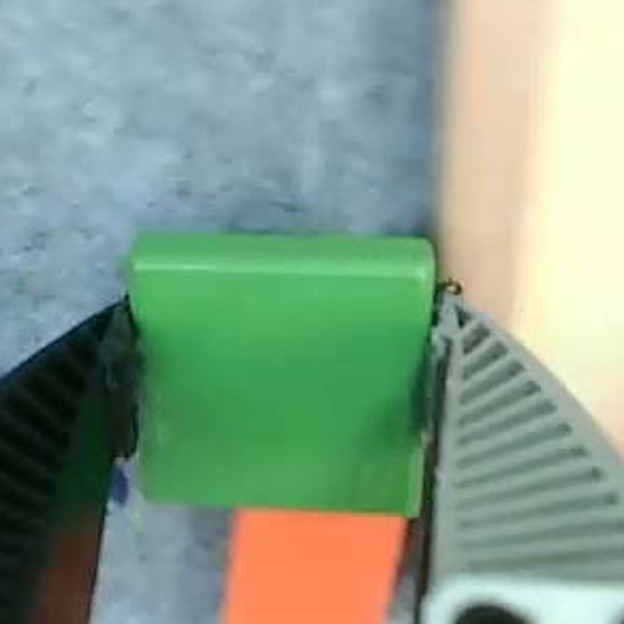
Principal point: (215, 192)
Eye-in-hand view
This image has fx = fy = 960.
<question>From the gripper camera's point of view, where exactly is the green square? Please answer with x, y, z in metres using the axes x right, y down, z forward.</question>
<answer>(0.008, 0.018, 0.119)</answer>
